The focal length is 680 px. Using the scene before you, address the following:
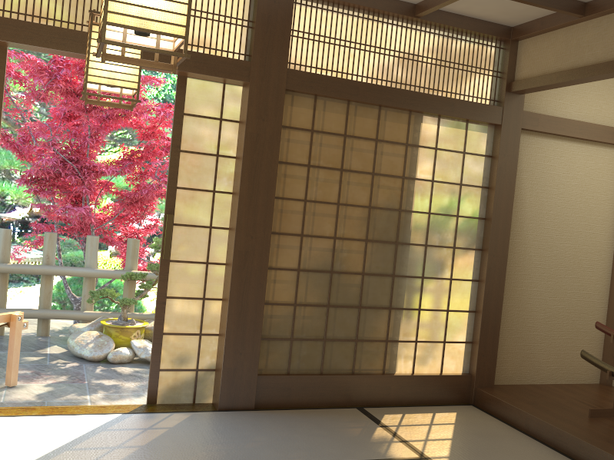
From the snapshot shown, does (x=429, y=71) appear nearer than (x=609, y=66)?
No

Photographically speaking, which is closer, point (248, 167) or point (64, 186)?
point (248, 167)

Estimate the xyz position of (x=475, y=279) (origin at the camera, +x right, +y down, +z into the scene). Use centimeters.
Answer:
(135, 40, 539)

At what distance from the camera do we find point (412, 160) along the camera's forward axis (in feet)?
16.9

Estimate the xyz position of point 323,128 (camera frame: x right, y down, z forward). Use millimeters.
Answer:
(116, -727, 4875)

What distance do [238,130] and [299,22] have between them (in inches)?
34.0

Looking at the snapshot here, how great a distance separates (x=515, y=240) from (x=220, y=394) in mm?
2639

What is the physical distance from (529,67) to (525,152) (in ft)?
2.30

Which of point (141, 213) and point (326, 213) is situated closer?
point (326, 213)

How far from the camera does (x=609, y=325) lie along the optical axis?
5832 mm

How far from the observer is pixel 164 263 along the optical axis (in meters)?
4.66

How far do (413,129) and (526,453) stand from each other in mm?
2414

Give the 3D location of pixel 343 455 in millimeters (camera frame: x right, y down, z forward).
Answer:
(213, 1324, 4000)

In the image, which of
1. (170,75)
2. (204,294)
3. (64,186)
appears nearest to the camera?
(204,294)

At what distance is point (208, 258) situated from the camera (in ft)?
15.6

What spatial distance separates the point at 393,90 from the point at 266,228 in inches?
54.6

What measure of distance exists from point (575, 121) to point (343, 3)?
2.20 meters

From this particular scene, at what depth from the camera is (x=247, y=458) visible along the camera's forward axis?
3.83 m

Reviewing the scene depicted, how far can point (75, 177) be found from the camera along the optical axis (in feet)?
23.4

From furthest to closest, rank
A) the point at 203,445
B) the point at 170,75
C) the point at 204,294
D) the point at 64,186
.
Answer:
the point at 170,75 → the point at 64,186 → the point at 204,294 → the point at 203,445

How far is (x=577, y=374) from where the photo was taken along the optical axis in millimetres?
5805

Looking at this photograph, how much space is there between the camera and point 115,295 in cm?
656

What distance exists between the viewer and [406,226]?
5.16 meters
